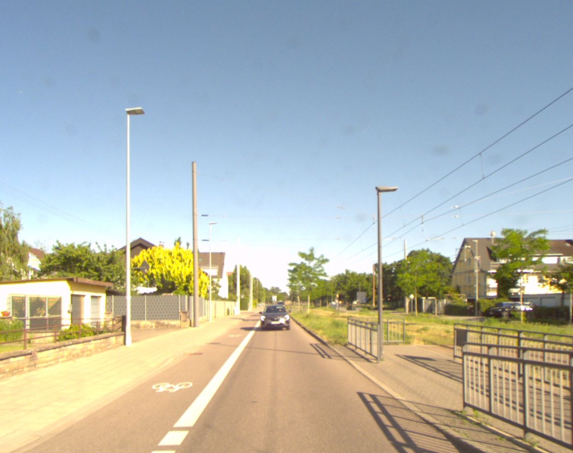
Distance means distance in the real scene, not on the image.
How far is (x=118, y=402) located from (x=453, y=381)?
6.75m

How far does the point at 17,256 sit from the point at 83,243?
17.3 m

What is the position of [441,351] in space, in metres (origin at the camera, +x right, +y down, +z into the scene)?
(5.03, 4.10, 13.30)

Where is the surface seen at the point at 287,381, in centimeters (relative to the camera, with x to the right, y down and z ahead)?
(1, 340, 868)

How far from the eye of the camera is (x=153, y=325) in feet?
85.1

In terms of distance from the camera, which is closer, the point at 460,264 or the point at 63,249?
the point at 63,249

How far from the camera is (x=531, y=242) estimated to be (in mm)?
23037

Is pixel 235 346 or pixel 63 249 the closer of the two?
pixel 235 346

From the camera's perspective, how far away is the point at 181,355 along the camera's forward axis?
13.0 metres

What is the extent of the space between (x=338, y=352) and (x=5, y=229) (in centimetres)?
3919

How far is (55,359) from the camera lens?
979 cm

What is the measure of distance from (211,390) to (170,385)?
124 cm

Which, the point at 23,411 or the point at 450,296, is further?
the point at 450,296

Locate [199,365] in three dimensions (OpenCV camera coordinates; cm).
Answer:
(-255, 399, 1137)

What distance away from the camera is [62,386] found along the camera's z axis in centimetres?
796

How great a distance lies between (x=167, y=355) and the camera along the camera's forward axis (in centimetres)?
1275

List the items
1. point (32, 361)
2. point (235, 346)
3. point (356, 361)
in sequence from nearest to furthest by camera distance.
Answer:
1. point (32, 361)
2. point (356, 361)
3. point (235, 346)

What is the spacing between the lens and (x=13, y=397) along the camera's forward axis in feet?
22.6

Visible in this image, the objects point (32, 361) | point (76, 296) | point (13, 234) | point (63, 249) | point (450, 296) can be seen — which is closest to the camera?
point (32, 361)

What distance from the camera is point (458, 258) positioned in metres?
69.9

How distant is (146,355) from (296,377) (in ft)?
19.0

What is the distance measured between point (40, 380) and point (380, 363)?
26.6ft

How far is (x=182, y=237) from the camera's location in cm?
4055
